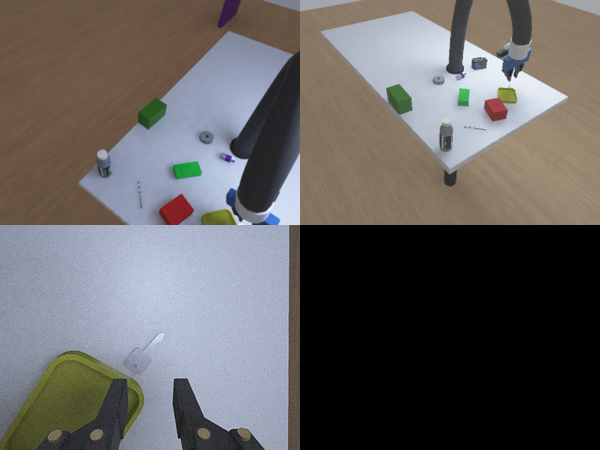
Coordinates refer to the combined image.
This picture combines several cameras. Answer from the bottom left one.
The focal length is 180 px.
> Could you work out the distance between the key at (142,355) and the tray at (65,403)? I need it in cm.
7.4 cm
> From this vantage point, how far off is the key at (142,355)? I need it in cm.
15.6 cm
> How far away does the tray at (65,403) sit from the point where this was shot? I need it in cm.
14.8 cm
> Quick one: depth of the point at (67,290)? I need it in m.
0.139 m
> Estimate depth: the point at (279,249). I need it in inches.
6.8 in
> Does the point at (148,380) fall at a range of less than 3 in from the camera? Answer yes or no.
no
